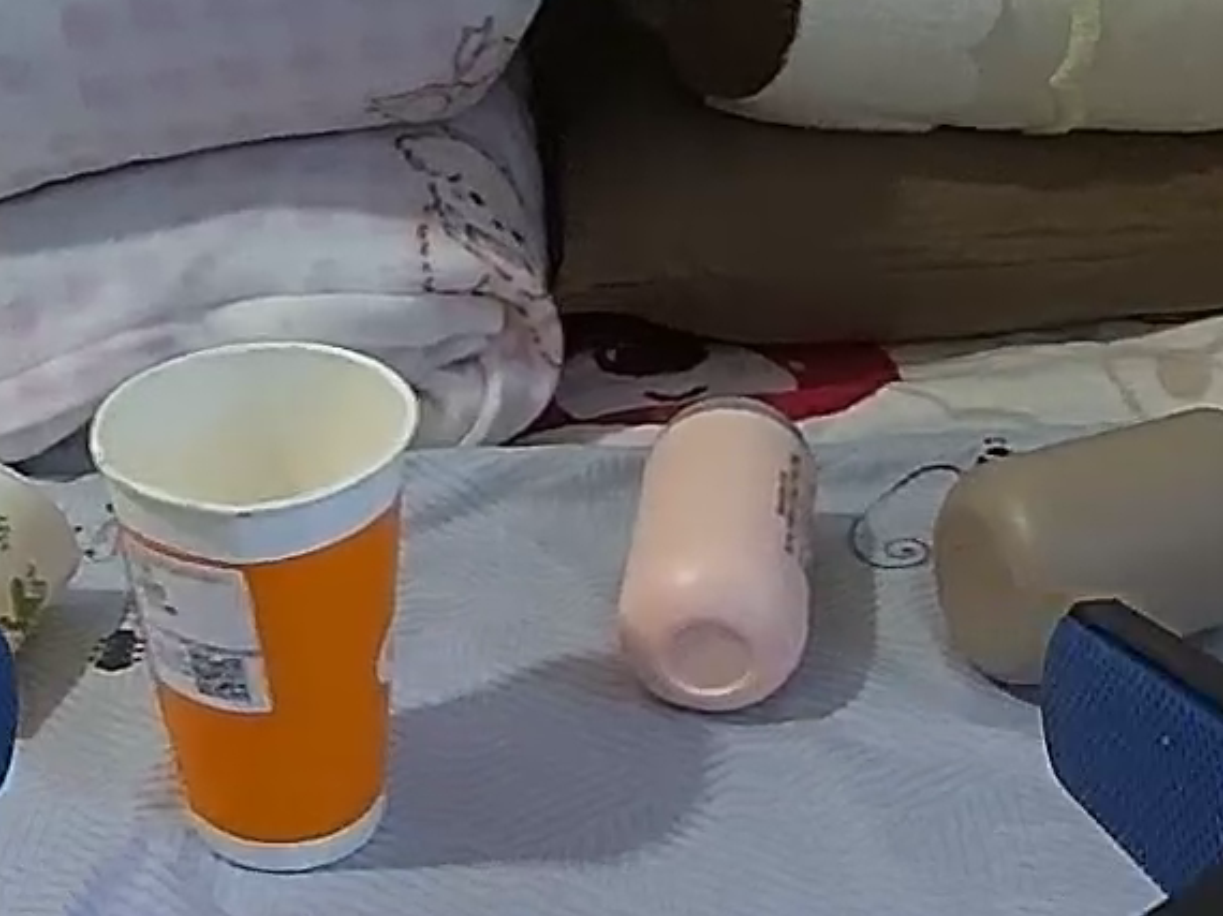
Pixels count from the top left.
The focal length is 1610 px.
Always grabbing the leftmost remaining item in view, which of the pink cup near column 719, row 558 or the brown cup near column 1116, row 543 gets picked second?
the brown cup
In a horizontally flipped copy of this photo, which side of the brown cup near column 1116, row 543 would the pink cup near column 719, row 558 be on: left or right?
right
